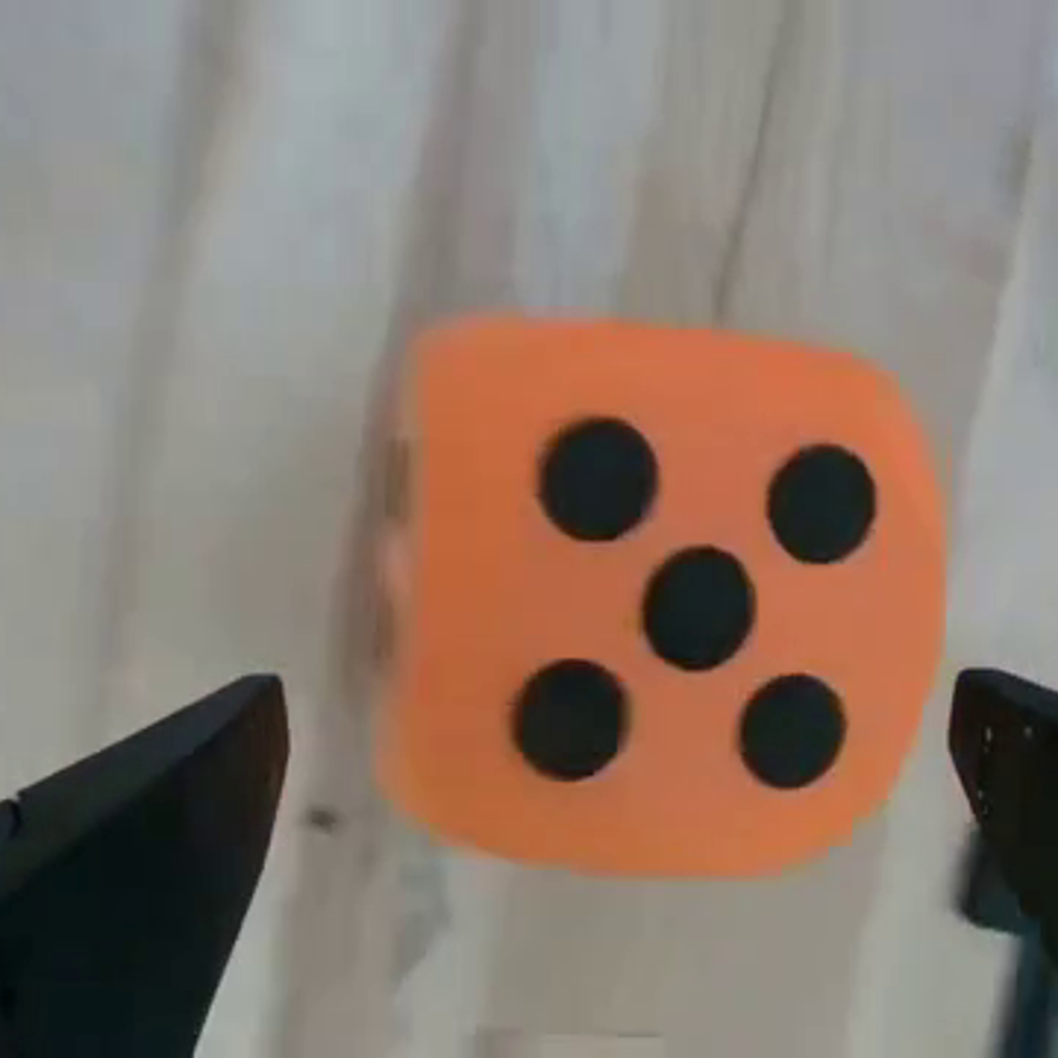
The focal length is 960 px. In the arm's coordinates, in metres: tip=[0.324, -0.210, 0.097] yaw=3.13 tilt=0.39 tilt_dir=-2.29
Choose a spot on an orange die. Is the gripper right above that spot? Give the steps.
Orange die: at (662, 639)
Spot straight below the gripper: (577, 679)
Offset right in the picture ≈ 0.011 m
Offset up in the picture ≈ 0.005 m
Picture right, in the arm's axes = (cos(yaw), sin(yaw)) = (cos(3.13), sin(3.13)) = (-1.000, 0.012)
Picture up, in the arm's axes = (-sin(yaw), cos(yaw)) = (-0.012, -1.000)
Move = offset right * picture right + offset up * picture up = 0.011 * (-1.000, 0.012) + 0.005 * (-0.012, -1.000) = (-0.011, -0.005) m
Goal = tip + move = (0.324, -0.210) + (-0.011, -0.005) = (0.313, -0.215) m
Length of the move = sqrt((-0.011)^2 + (-0.005)^2) = 0.012 m
Lined up (within 0.02 m)? 0.012 < 0.02, so yes
